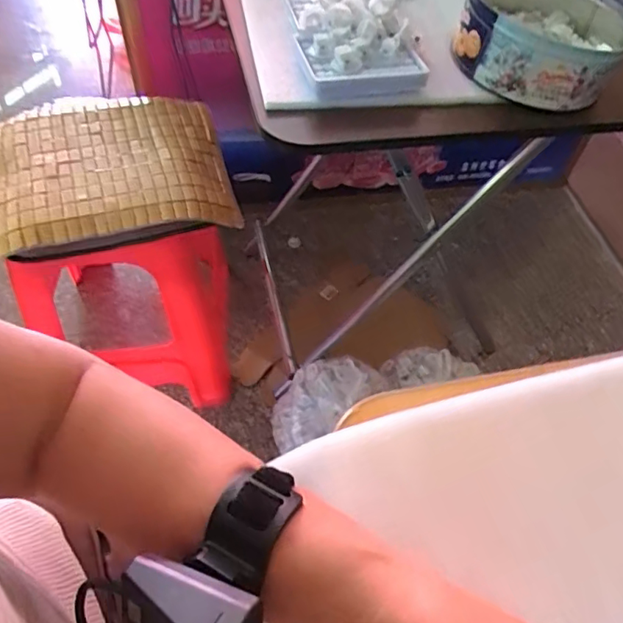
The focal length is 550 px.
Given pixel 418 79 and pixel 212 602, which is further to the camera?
pixel 418 79

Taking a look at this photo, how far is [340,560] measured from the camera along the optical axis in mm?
252

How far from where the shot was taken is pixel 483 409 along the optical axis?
12.65 inches

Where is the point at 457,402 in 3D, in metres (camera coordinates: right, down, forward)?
(0.088, 0.054, 0.325)

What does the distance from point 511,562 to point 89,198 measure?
72.7 cm

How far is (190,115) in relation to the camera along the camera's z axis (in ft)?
2.98

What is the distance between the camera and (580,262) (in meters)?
1.38

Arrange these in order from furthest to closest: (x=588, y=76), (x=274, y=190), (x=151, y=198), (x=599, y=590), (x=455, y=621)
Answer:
(x=274, y=190) → (x=151, y=198) → (x=588, y=76) → (x=599, y=590) → (x=455, y=621)

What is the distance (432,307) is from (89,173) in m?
0.89

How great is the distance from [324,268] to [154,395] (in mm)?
1110

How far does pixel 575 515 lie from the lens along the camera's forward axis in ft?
0.99

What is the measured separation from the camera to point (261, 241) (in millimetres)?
1342

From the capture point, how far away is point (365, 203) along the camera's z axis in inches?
59.11

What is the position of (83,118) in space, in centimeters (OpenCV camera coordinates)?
(-37.2, -31.7, 89.9)

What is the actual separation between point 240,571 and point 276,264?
1180 mm

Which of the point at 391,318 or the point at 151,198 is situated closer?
the point at 151,198

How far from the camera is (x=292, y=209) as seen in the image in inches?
59.36

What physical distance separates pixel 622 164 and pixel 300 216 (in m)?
0.96

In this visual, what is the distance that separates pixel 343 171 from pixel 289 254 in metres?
0.25

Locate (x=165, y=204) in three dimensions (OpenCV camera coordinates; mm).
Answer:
(-212, -157, 800)

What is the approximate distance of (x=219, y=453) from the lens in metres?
0.30

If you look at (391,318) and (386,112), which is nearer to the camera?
(386,112)

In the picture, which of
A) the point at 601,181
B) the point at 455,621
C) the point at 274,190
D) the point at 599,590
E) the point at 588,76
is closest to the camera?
the point at 455,621
